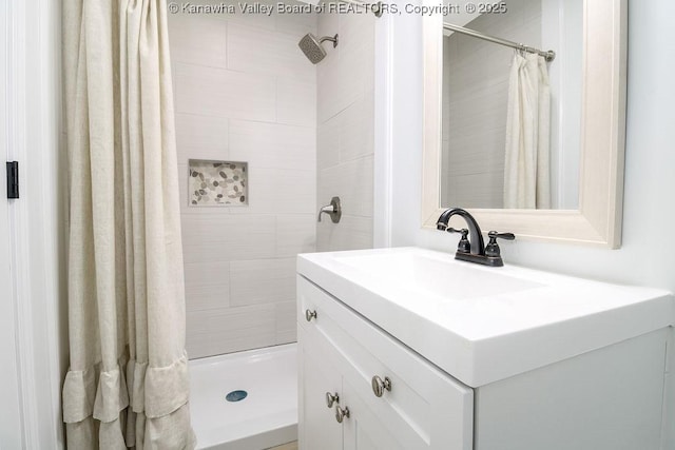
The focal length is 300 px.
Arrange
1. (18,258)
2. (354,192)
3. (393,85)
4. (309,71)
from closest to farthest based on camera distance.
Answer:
(18,258), (393,85), (354,192), (309,71)

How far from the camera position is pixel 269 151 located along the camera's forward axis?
1.87 m

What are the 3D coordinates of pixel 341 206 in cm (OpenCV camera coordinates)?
(2, -10, 166)

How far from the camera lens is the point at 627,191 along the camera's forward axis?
1.80 feet

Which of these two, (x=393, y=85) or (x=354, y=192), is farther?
(x=354, y=192)

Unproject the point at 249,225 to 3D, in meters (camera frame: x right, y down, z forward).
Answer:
(-0.53, 0.00, 1.84)

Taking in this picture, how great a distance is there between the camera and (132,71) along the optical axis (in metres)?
0.95

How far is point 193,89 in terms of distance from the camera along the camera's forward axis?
5.49 feet

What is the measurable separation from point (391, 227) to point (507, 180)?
19.6 inches

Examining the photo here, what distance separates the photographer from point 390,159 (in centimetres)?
123

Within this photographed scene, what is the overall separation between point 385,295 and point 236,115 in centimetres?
163

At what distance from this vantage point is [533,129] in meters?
0.77

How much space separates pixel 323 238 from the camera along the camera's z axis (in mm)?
1919

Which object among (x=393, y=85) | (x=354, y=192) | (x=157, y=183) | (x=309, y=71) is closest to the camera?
(x=157, y=183)

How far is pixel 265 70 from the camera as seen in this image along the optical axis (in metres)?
1.83

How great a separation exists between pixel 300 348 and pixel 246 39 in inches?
68.4

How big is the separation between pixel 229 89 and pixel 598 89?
1703 millimetres

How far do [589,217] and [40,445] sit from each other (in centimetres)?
143

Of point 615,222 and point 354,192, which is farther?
point 354,192

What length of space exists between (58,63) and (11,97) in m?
0.29

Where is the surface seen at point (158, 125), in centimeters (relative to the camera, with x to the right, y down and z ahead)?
(-57, -32, 97)

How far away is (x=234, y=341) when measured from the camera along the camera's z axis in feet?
5.99

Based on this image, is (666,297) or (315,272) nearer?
(666,297)
